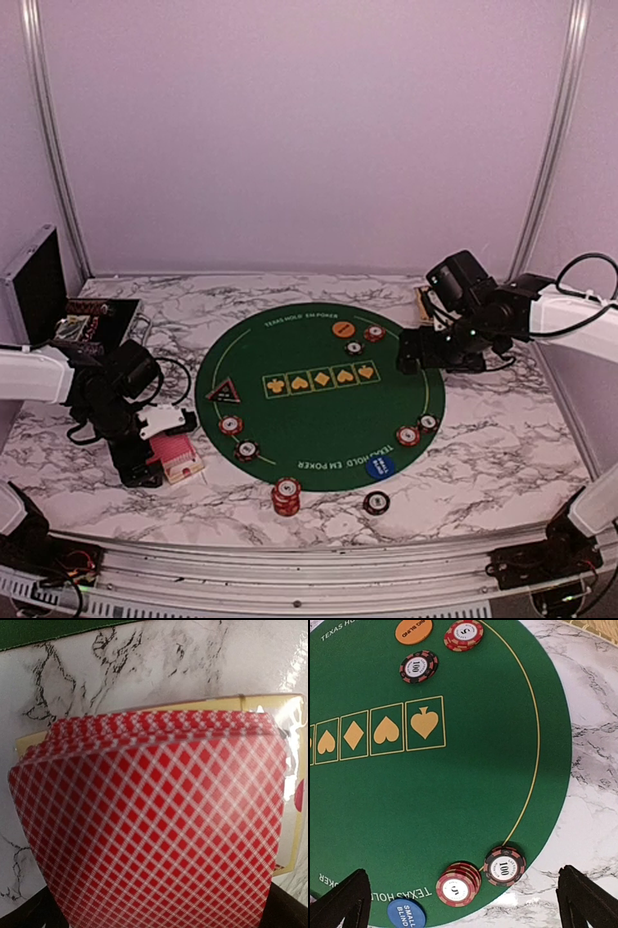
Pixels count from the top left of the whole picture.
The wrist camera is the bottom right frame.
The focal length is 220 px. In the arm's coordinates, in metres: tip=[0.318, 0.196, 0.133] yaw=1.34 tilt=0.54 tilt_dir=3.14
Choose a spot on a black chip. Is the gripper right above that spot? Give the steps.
Black chip: at (504, 866)
Spot straight below the gripper: (480, 833)
Error right in the picture ~ 0.024 m
Error up in the picture ~ -0.031 m
Picture right, in the arm's axes = (cos(yaw), sin(yaw)) = (cos(1.34), sin(1.34)) = (0.229, 0.973)
Picture up, in the arm's axes = (-sin(yaw), cos(yaw)) = (-0.973, 0.229)
Move = error right * picture right + error up * picture up = 0.024 * (0.229, 0.973) + (-0.031) * (-0.973, 0.229) = (0.036, 0.016) m
Target = tip + move = (0.318, 0.196) + (0.036, 0.016) = (0.354, 0.212) m
Length of the move = sqrt(0.036**2 + 0.016**2) = 0.039 m
Lined up (within 0.02 m)? 0.039 >= 0.02, so no
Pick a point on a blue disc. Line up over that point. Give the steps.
Blue disc: at (407, 914)
Spot straight below the gripper: (480, 833)
Error right in the picture ~ -0.084 m
Error up in the picture ~ -0.103 m
Picture right, in the arm's axes = (cos(yaw), sin(yaw)) = (cos(1.34), sin(1.34)) = (0.229, 0.973)
Picture up, in the arm's axes = (-sin(yaw), cos(yaw)) = (-0.973, 0.229)
Move = error right * picture right + error up * picture up = -0.084 * (0.229, 0.973) + (-0.103) * (-0.973, 0.229) = (0.081, -0.105) m
Target = tip + move = (0.318, 0.196) + (0.081, -0.105) = (0.399, 0.091) m
Length of the move = sqrt(0.081**2 + (-0.105)**2) = 0.133 m
Already lined up (within 0.02 m)? 0.133 >= 0.02, so no
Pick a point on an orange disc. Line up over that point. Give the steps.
Orange disc: at (415, 629)
Spot straight below the gripper: (480, 833)
Error right in the picture ~ -0.075 m
Error up in the picture ~ 0.239 m
Picture right, in the arm's axes = (cos(yaw), sin(yaw)) = (cos(1.34), sin(1.34)) = (0.229, 0.973)
Picture up, in the arm's axes = (-sin(yaw), cos(yaw)) = (-0.973, 0.229)
Move = error right * picture right + error up * picture up = -0.075 * (0.229, 0.973) + 0.239 * (-0.973, 0.229) = (-0.250, -0.018) m
Target = tip + move = (0.318, 0.196) + (-0.250, -0.018) = (0.068, 0.178) m
Length of the move = sqrt((-0.250)**2 + (-0.018)**2) = 0.251 m
Already lined up (within 0.02 m)? 0.251 >= 0.02, so no
